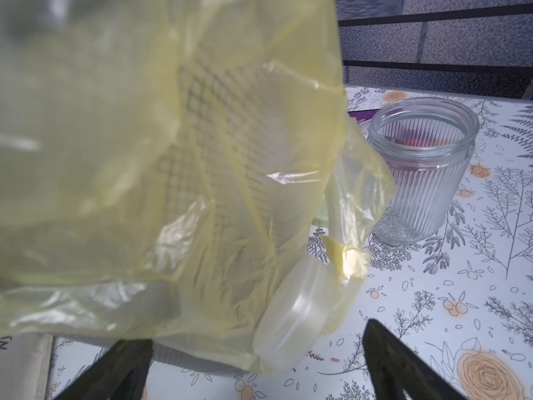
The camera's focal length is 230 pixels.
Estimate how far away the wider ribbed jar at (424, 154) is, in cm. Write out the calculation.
True span: about 13.1 cm
Edge pixels: (421, 97), (429, 236)
Span in the image = sqrt((429 - 421)^2 + (236 - 97)^2) = 139 px
Depth = focal length * true span / span in the image = 230 * 13.1 / 139 = 21.7 cm
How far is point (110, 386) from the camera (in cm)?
6.9
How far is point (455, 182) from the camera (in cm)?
19.5
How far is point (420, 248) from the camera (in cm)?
25.6
